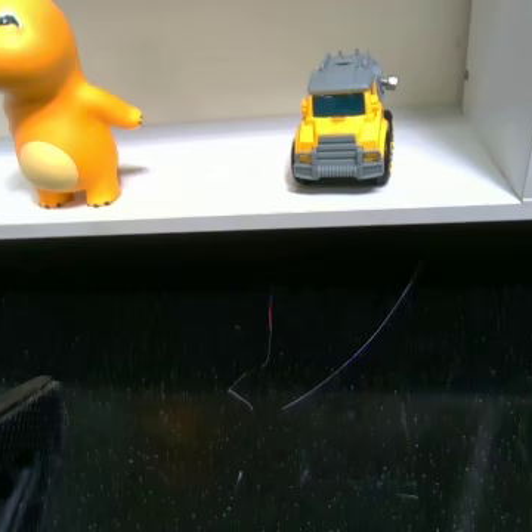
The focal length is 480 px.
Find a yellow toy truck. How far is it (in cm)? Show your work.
Location: (343, 145)
Endpoints: (340, 179), (348, 55)
Span in pixels = sqrt((348 - 340)^2 + (179 - 55)^2) = 124 px
Actual span: about 8.0 cm
Depth = focal length * actual span / span in pixels = 480 * 8.0 / 124 = 31.0 cm
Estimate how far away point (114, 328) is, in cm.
37.7
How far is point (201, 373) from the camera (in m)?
0.33
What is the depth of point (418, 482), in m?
0.24
